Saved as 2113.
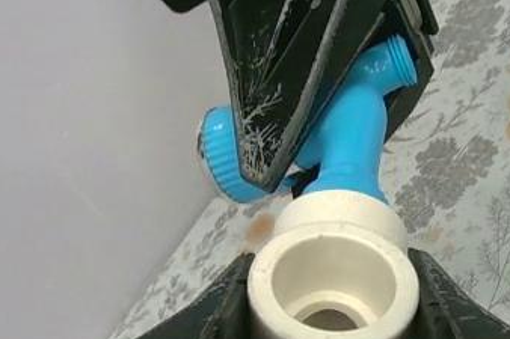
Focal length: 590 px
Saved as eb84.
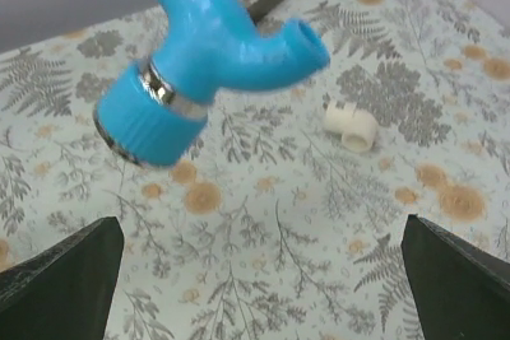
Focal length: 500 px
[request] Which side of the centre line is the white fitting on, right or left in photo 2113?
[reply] Right
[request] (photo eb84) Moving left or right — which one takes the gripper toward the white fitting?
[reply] Right
